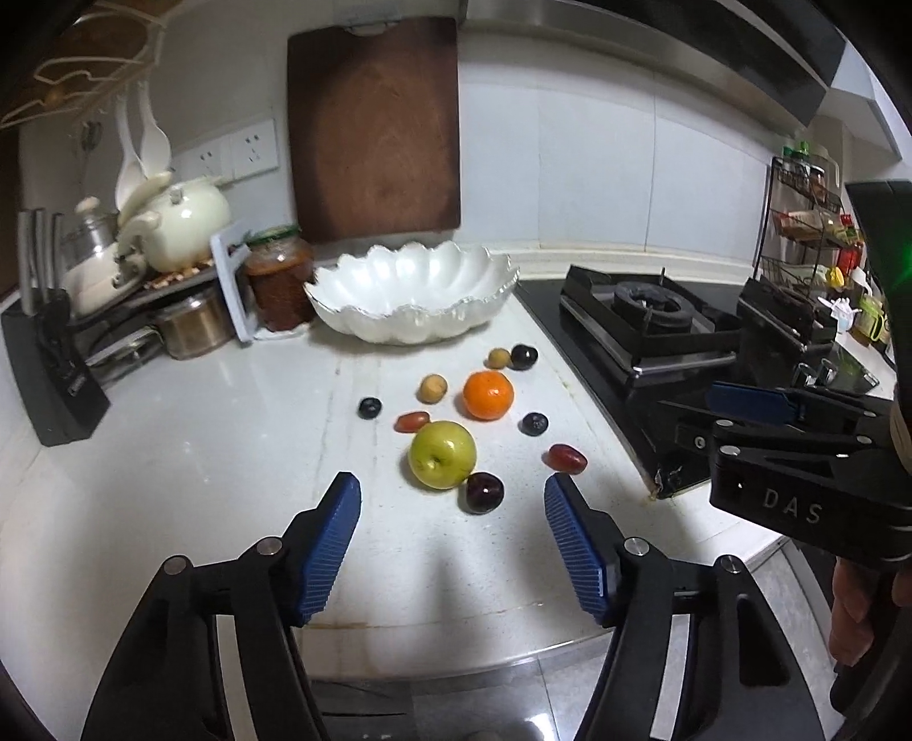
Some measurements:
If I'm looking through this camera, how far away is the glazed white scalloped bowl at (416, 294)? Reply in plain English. From the lens, the glazed white scalloped bowl at (416, 294) is about 20.8 inches away.
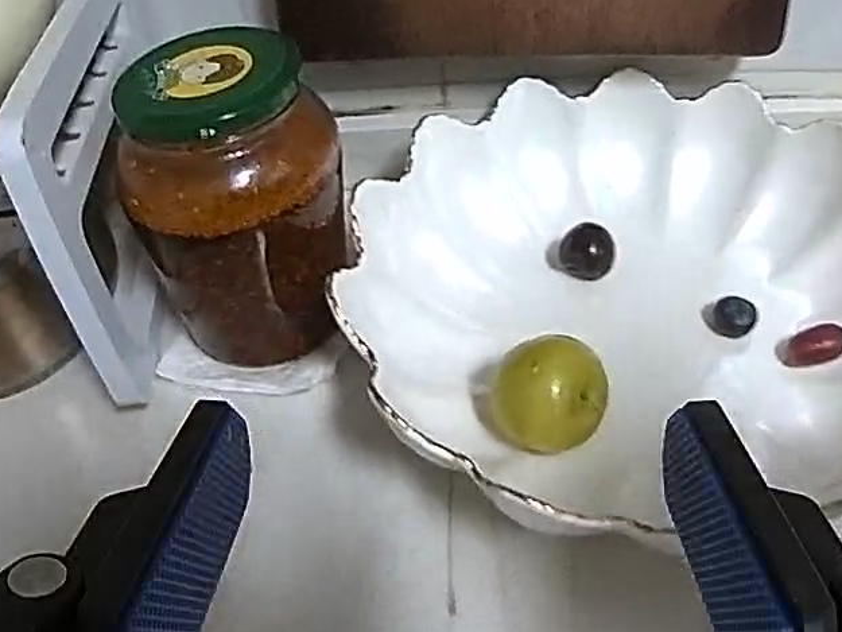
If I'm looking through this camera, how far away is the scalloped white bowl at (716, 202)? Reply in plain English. From the lens, the scalloped white bowl at (716, 202) is about 17.6 inches away.
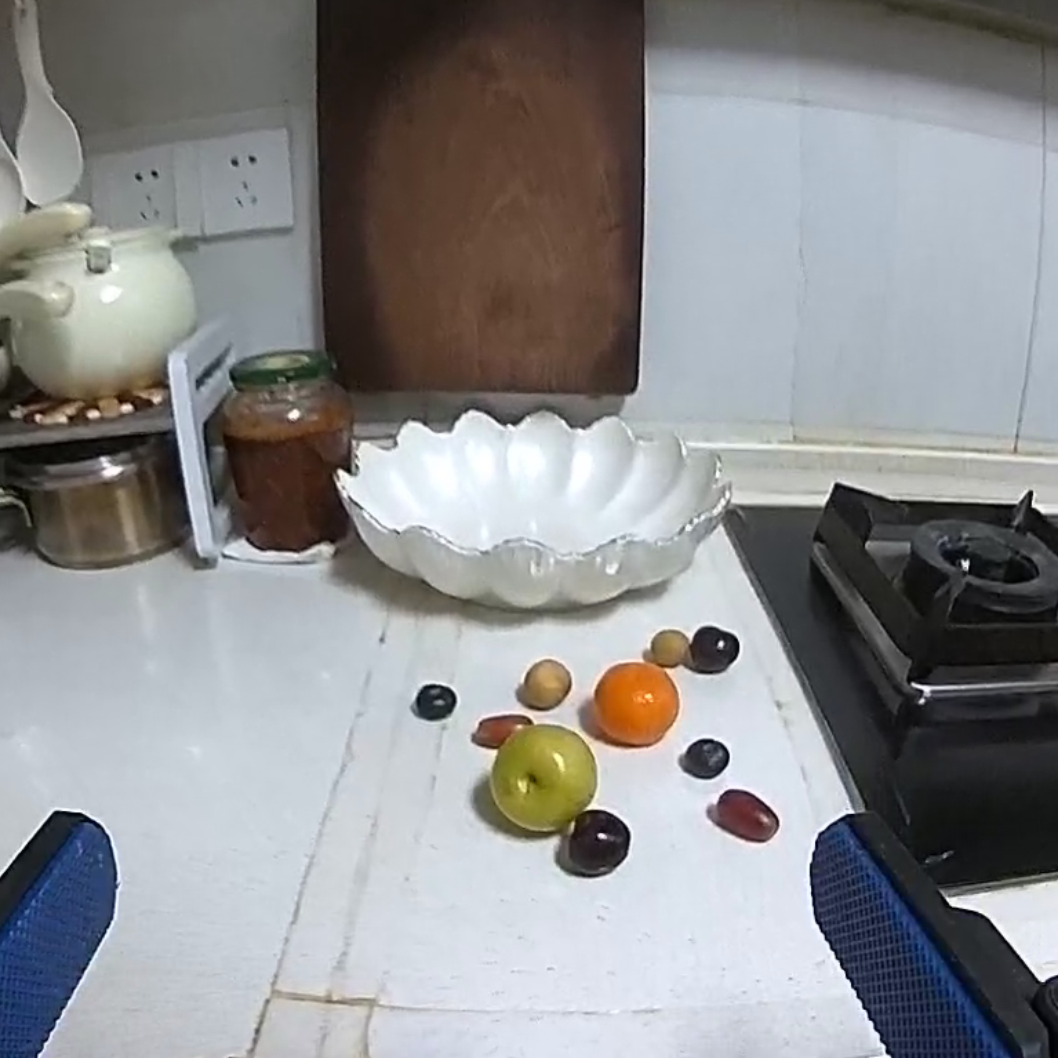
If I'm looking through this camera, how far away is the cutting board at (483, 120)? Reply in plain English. From the lens, the cutting board at (483, 120) is about 24.1 inches away.
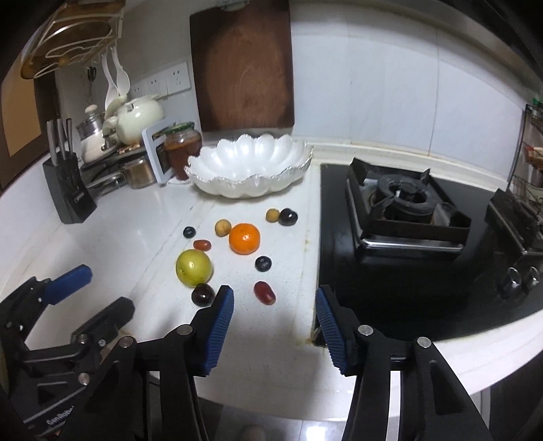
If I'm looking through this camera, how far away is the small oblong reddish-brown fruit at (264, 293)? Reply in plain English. From the lens, the small oblong reddish-brown fruit at (264, 293) is about 9.1 inches away.
